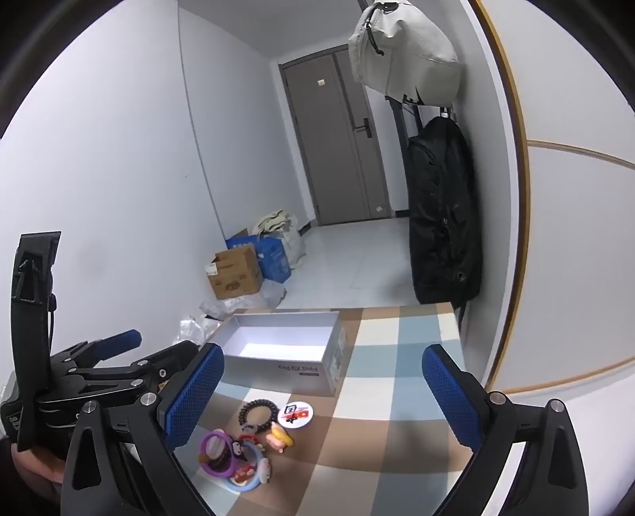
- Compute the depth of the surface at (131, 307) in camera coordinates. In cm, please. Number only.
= 82.9
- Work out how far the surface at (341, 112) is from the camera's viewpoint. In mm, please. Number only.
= 2057
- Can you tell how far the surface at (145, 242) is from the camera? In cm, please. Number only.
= 91.2
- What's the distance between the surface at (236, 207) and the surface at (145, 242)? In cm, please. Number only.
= 76.1
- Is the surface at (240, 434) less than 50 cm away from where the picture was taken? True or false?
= true
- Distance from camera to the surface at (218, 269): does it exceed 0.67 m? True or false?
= true
